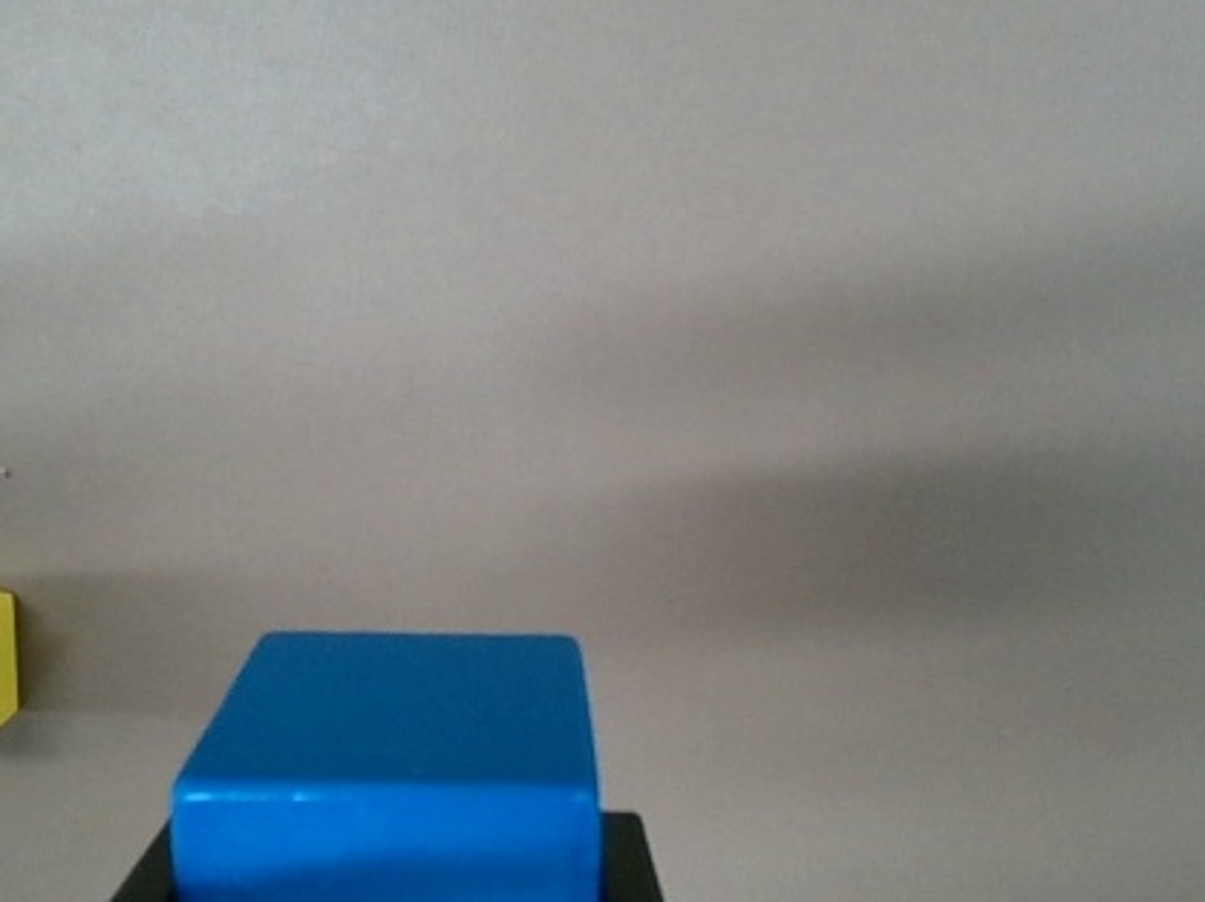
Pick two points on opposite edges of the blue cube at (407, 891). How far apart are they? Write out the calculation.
Actual span ≈ 4.8 cm
Edges: (180, 891), (598, 891)
Span in pixels = 598 − 180 = 418 px
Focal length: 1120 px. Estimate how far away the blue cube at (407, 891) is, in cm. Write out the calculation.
Distance from the camera = focal length × actual span / span in pixels = 1120 × 4.8 / 418 = 12.9 cm
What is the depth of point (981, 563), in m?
0.363
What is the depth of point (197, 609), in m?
0.403
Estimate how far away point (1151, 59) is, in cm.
31.9
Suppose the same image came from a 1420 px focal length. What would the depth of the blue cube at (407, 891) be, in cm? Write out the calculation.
Distance from the camera = focal length × actual span / span in pixels = 1420 × 4.8 / 418 = 16.3 cm
